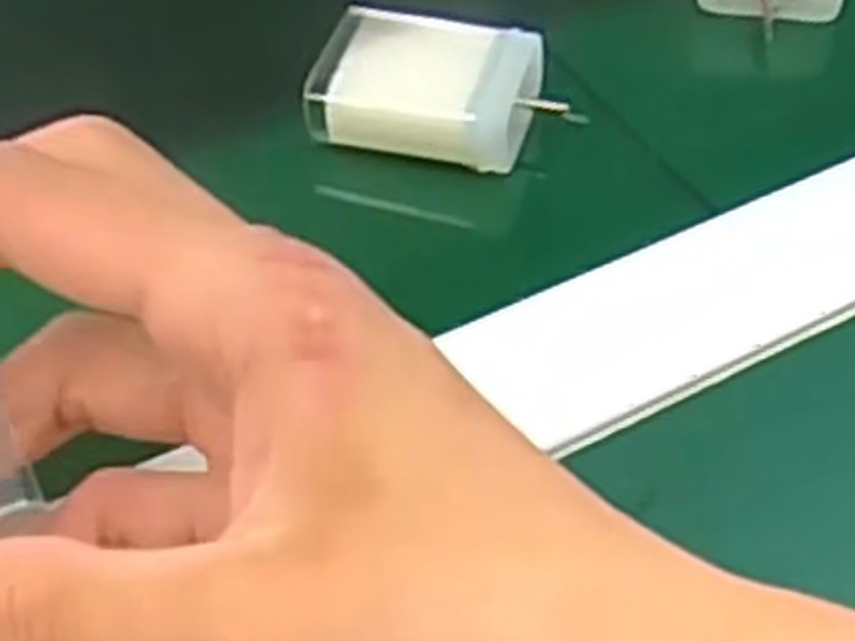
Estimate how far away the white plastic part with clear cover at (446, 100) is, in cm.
33.4
